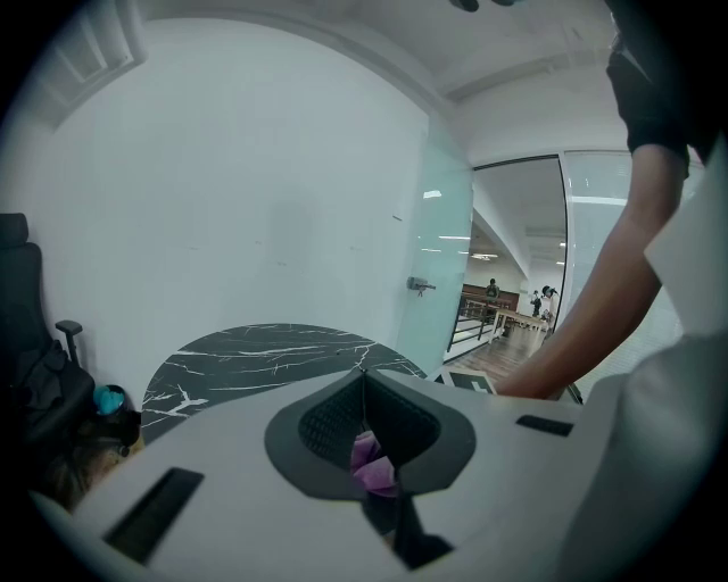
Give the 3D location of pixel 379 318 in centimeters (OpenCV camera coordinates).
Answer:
(9.9, 19.4, 108.0)

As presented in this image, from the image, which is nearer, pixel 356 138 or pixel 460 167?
pixel 356 138

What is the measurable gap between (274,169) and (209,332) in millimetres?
788

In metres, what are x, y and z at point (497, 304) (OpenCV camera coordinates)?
(3.351, 0.389, 3.661)

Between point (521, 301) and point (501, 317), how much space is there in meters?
0.759

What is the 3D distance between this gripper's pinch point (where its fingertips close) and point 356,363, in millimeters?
496

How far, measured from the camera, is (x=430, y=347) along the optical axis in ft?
4.679

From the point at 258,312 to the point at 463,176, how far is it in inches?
77.68

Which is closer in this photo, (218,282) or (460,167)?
(218,282)

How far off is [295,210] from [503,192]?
2680 mm

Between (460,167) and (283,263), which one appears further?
(460,167)

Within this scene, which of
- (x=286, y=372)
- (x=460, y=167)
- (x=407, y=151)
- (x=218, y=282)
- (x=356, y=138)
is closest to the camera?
(x=286, y=372)

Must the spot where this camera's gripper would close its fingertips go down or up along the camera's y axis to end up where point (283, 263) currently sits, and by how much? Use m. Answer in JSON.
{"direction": "up", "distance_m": 0.171}

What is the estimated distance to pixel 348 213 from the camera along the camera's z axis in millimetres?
871

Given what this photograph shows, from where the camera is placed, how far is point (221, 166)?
511mm

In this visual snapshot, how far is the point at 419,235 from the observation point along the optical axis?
1.147 m

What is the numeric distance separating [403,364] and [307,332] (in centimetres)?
42.4

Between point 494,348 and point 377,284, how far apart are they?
351.4cm

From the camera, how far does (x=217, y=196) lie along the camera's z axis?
538 millimetres

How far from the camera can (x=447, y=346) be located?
1581mm

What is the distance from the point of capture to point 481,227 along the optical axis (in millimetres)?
2358

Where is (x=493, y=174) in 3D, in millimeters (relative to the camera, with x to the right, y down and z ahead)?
(1548, -1371, 1542)

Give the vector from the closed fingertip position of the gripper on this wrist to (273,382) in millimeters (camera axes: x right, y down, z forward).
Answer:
(-236, 185, 263)

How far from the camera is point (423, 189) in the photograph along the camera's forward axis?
111.1cm

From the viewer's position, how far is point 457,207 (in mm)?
1341

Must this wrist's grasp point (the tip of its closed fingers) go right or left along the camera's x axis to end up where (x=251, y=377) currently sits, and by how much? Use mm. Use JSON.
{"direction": "left", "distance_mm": 292}

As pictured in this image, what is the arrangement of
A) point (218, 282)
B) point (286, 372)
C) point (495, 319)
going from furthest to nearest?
1. point (495, 319)
2. point (218, 282)
3. point (286, 372)
